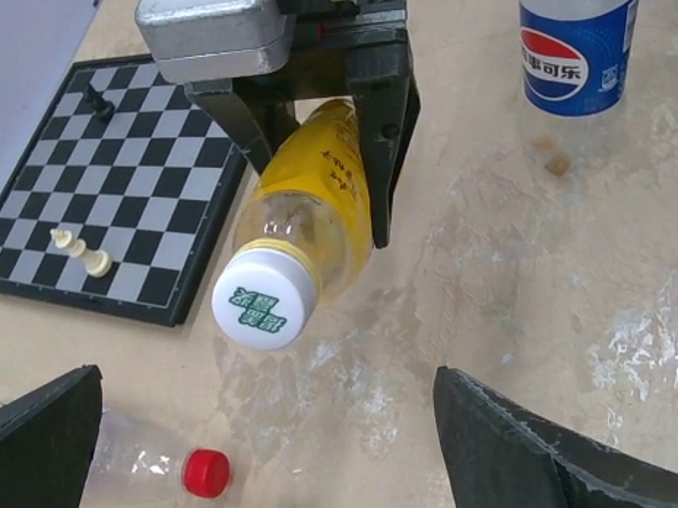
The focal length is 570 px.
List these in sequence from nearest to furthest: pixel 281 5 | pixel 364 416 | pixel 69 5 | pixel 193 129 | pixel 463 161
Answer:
pixel 281 5, pixel 364 416, pixel 463 161, pixel 193 129, pixel 69 5

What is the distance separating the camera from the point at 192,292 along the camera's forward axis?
0.484m

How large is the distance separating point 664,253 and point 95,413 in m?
0.367

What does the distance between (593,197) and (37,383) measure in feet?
1.627

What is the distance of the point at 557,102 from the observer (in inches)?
14.66

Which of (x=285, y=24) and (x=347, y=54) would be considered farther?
(x=347, y=54)

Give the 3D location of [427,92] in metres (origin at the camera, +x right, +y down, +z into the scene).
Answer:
(0.077, -0.141, 0.516)

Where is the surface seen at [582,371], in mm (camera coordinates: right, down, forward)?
(151, 74, 361)

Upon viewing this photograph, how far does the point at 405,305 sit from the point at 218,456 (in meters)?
0.171

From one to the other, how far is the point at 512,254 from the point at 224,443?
0.252m

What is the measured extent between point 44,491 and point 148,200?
1.514 feet

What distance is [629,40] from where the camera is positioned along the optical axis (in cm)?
33.7

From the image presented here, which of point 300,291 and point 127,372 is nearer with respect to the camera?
point 300,291

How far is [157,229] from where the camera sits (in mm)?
518

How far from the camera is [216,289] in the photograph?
171 mm

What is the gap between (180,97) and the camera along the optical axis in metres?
0.598

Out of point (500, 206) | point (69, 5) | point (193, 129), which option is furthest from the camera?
point (69, 5)

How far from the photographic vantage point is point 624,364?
356 millimetres

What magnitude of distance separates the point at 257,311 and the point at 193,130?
0.438 meters

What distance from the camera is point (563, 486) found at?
0.264ft

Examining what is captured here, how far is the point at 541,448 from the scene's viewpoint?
9.1 centimetres

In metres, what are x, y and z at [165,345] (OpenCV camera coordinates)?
(-0.149, 0.079, 0.477)

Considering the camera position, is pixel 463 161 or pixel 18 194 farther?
pixel 18 194
